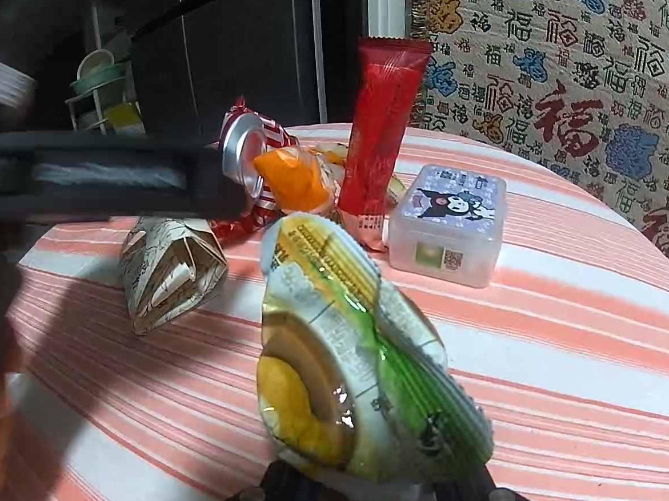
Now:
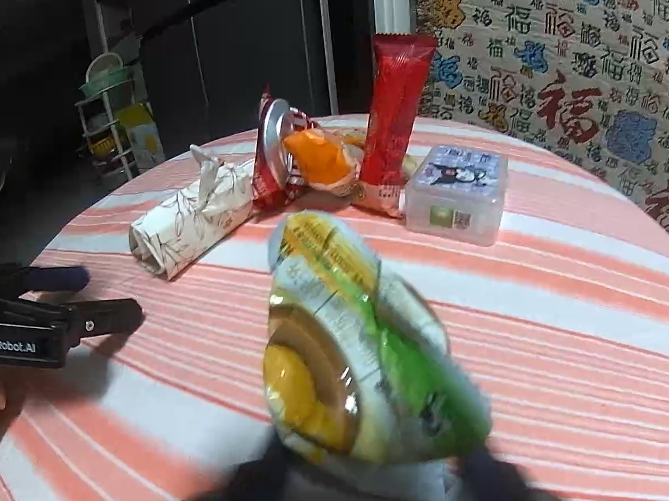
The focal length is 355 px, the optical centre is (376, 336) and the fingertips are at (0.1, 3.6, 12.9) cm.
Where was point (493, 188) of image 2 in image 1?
[490, 222]
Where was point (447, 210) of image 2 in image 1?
[436, 248]
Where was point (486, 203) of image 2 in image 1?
[481, 241]
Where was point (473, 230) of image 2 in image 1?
[465, 271]
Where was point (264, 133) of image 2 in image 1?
[224, 154]
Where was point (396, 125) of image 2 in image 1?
[381, 145]
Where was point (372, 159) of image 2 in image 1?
[353, 184]
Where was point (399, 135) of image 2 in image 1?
[384, 157]
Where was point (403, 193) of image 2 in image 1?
[387, 223]
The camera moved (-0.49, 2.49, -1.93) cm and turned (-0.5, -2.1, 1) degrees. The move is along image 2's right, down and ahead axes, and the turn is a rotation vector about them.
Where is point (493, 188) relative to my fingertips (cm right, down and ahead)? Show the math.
Match in image 1: (490, 222)
Lens distortion: too large to triangulate
Depth by eye ~ 18.4 cm
Right of the camera ~ 6.7 cm
Down from the camera ~ -8.6 cm
Offset = (right, down, depth) - fingertips = (6.7, -8.6, 18.4) - (0.1, 3.6, 12.9) = (6.6, -12.2, 5.5) cm
Would closing now pinch that exact spot? no
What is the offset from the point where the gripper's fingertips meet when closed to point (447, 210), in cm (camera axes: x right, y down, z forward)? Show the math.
Match in image 1: (436, 248)
Lens distortion: too large to triangulate
Depth by eye ~ 18.9 cm
Right of the camera ~ 4.0 cm
Down from the camera ~ -7.1 cm
Offset = (right, down, depth) - fingertips = (4.0, -7.1, 18.9) - (0.1, 3.6, 12.9) = (3.9, -10.7, 6.0) cm
Would closing now pinch that exact spot? no
